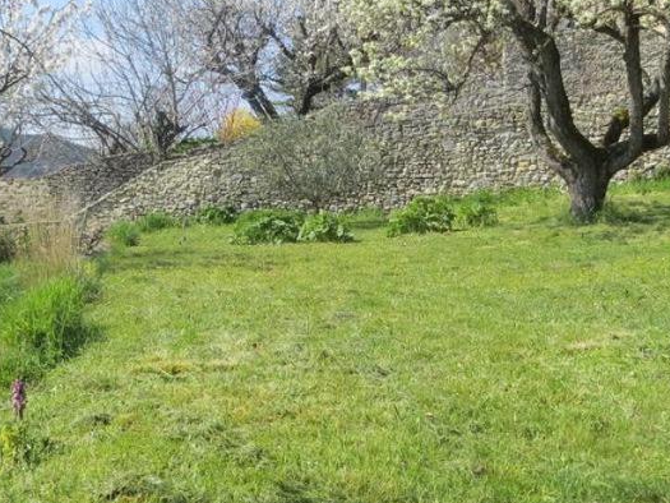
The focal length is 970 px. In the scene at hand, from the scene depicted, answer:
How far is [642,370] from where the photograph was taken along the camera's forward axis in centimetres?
574

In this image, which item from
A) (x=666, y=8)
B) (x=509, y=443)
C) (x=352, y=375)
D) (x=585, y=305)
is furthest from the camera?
(x=666, y=8)

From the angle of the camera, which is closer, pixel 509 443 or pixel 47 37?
pixel 509 443

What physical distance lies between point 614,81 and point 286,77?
12.1 m

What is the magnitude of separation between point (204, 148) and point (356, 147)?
4.94 m

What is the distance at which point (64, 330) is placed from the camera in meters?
7.38

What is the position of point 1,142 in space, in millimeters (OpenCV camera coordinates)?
(-11741, -3868, 35381)

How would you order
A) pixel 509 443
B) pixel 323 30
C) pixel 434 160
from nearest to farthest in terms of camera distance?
pixel 509 443
pixel 434 160
pixel 323 30

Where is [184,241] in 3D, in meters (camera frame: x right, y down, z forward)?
(-2.86, -0.18, 18.91)

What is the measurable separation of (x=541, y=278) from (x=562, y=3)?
7.29 meters

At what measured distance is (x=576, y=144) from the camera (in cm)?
1663

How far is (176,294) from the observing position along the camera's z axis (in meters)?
10.3

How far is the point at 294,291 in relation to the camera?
1019 centimetres

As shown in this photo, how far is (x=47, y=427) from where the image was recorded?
15.6ft

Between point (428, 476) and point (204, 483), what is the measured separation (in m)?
0.89

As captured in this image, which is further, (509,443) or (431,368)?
(431,368)

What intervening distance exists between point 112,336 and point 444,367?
2841mm

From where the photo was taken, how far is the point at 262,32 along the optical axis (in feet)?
103

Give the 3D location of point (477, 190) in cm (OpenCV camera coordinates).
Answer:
(351, -149, 2366)

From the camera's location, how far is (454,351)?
6.59m

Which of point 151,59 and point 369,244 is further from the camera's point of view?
point 151,59

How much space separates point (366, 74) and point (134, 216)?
9.09 m

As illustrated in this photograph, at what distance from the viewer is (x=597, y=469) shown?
3988 mm
